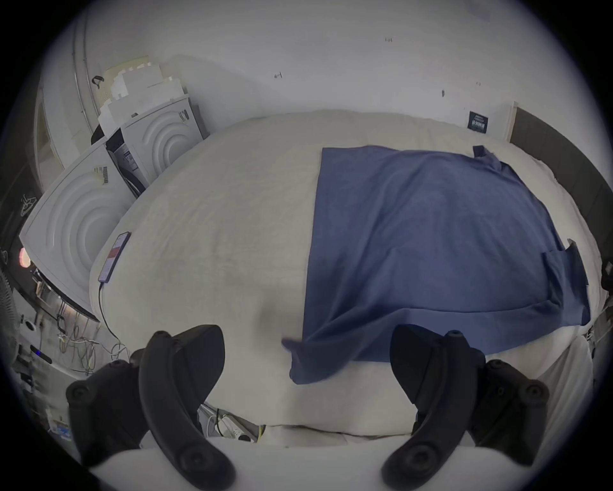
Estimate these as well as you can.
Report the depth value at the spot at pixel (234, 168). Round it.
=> 43 centimeters
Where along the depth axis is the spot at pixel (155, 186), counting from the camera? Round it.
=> 53 centimeters
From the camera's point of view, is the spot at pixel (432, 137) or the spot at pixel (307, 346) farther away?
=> the spot at pixel (432, 137)
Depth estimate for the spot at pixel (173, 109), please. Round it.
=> 68 centimeters
